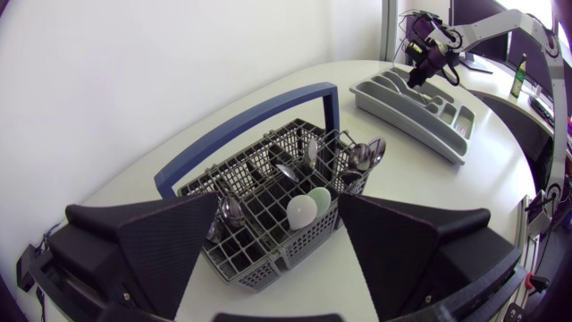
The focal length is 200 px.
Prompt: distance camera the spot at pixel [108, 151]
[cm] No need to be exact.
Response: 43 cm.

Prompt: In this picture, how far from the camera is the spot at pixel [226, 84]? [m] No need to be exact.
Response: 0.61 m.

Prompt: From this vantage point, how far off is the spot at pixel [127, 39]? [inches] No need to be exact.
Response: 14 in.

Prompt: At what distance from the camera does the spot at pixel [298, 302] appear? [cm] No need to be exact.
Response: 22 cm.

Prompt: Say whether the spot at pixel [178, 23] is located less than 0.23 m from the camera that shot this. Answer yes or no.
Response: No.

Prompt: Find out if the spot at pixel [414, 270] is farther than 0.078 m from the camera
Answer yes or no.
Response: No.

